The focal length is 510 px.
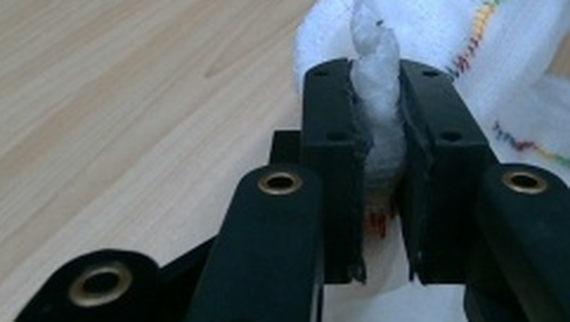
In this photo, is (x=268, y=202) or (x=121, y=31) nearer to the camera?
(x=268, y=202)

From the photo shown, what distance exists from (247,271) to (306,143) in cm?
2.5

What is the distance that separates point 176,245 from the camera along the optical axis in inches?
7.43

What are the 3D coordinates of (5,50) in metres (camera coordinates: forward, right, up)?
(0.255, -0.133, 0.053)

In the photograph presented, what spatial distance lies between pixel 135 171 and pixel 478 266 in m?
0.157

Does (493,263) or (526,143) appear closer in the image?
(493,263)

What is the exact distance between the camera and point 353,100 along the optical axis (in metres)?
0.094

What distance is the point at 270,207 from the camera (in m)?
0.071

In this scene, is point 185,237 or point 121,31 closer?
point 185,237

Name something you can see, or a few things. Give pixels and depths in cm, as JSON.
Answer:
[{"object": "cloth", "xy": [379, 88], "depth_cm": 9.5}]

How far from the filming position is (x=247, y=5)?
257mm

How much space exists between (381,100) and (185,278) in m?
0.047

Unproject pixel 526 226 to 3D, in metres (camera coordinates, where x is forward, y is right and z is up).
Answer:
(0.063, 0.031, -0.008)

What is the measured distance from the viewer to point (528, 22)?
0.126 meters

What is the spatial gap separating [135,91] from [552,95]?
0.591ft

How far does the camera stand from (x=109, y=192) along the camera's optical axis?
0.204m

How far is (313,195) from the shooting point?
72 mm

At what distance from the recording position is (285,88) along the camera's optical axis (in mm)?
224
